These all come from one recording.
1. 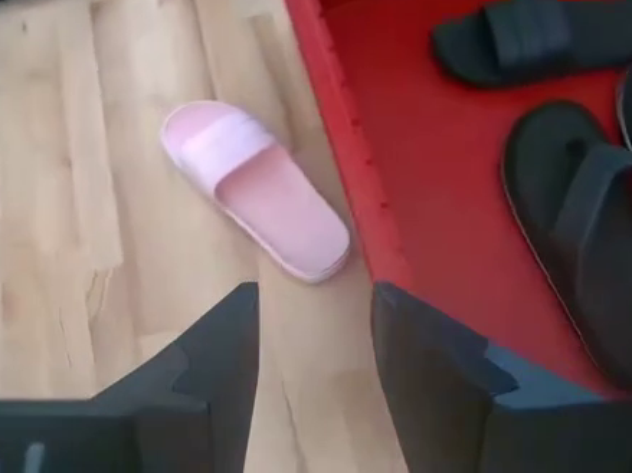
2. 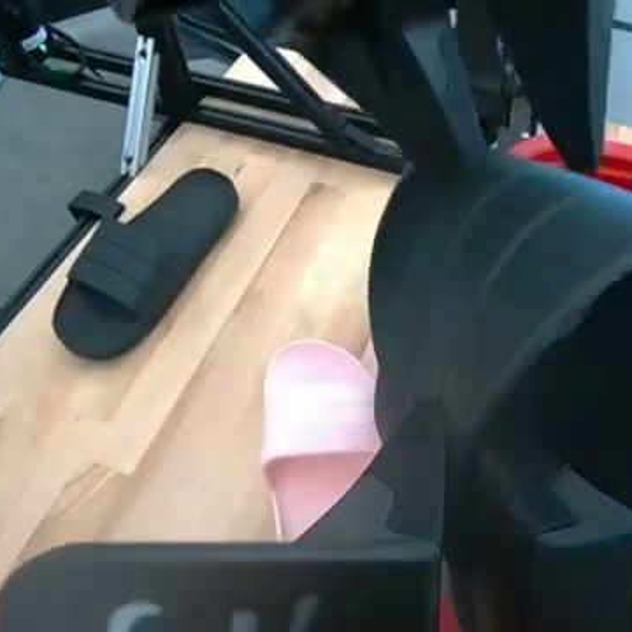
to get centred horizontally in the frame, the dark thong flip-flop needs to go right.
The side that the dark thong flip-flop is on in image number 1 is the right.
